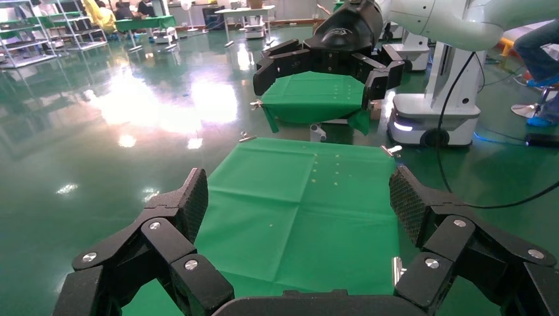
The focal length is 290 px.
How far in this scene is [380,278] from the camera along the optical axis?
1.689ft

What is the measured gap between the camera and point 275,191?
70.8 centimetres

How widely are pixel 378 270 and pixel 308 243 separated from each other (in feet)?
0.460

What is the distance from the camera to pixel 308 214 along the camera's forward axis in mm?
644

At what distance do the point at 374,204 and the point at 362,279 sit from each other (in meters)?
0.215

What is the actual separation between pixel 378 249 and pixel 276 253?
204 millimetres

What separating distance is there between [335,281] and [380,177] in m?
0.356

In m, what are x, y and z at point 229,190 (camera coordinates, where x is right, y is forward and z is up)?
(-0.124, 0.703, -0.071)

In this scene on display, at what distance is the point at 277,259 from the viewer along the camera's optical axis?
541 millimetres

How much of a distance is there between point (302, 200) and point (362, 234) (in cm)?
15.8

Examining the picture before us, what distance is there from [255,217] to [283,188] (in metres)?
0.121

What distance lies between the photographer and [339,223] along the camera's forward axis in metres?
0.627

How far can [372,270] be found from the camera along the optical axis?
0.530 meters

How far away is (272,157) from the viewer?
0.835 m

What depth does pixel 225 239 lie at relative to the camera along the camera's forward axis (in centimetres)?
57.6

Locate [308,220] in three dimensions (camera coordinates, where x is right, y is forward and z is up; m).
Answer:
(0.063, 0.631, -0.129)

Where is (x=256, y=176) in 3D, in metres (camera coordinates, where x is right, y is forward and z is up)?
(-0.063, 0.752, -0.040)

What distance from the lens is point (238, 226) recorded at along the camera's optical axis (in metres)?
0.607
